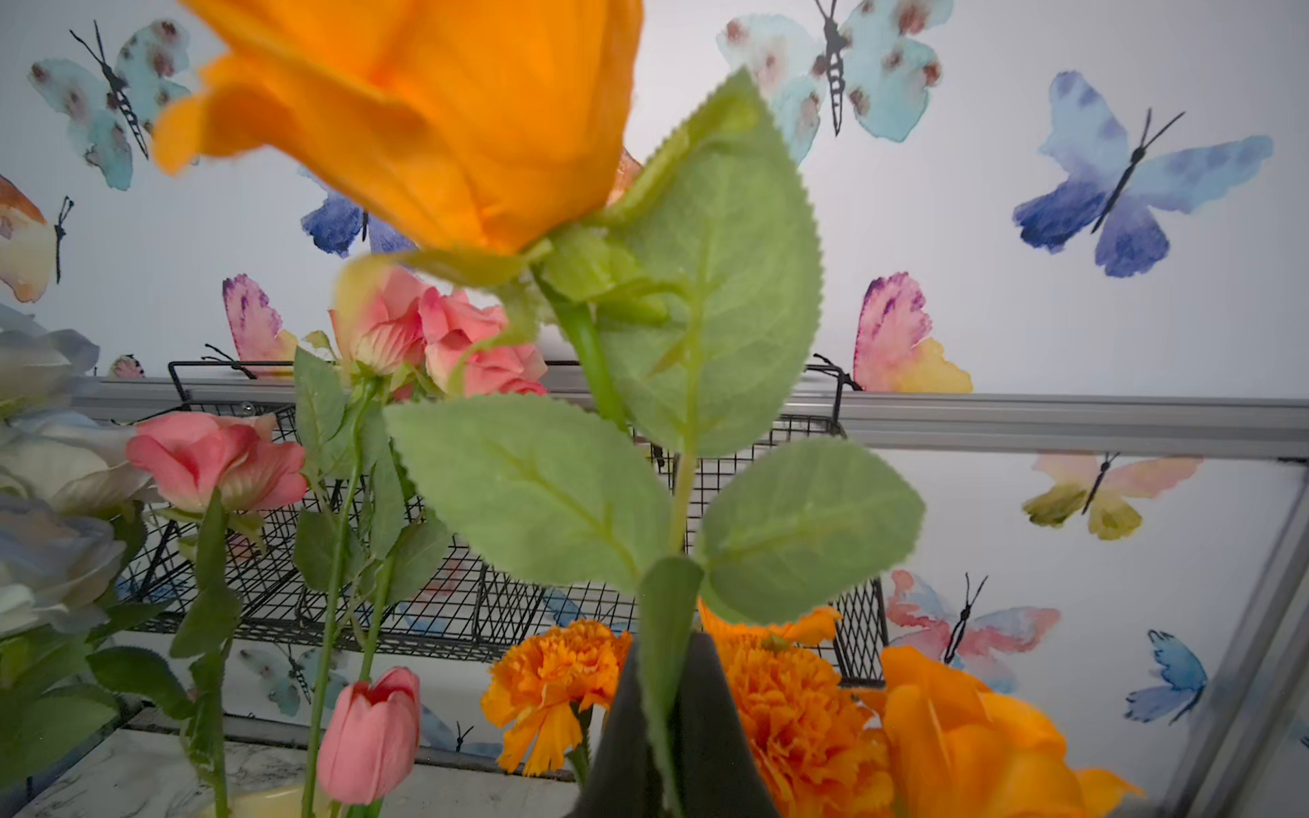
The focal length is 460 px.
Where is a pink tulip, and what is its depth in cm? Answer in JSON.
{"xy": [370, 742], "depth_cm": 18.2}
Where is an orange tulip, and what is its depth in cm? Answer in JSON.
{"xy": [979, 751], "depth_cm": 13.6}
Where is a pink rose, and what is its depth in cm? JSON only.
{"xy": [375, 308], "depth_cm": 25.2}
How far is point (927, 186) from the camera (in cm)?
32.1
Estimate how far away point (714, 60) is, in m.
0.312
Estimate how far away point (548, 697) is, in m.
0.189
